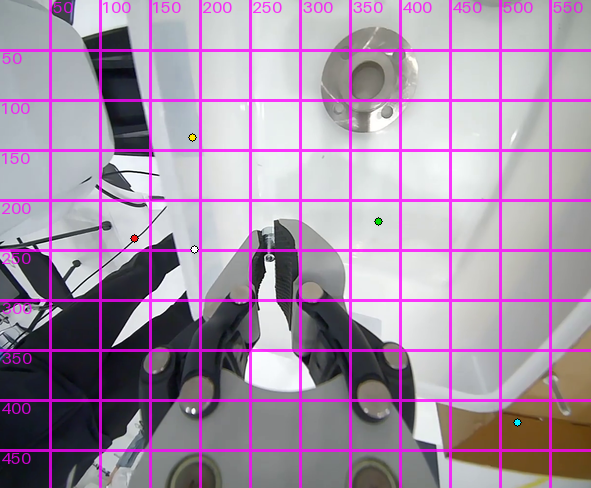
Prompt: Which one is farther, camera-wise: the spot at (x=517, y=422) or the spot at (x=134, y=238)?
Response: The spot at (x=134, y=238).

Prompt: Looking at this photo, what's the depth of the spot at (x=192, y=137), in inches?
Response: 5 in.

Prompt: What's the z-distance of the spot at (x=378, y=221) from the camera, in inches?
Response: 8 in.

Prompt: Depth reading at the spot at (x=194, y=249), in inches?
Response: 5 in.

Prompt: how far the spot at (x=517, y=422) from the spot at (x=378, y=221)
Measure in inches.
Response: 12 in.

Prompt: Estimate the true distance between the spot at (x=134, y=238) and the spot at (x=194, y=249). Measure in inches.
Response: 58 in.

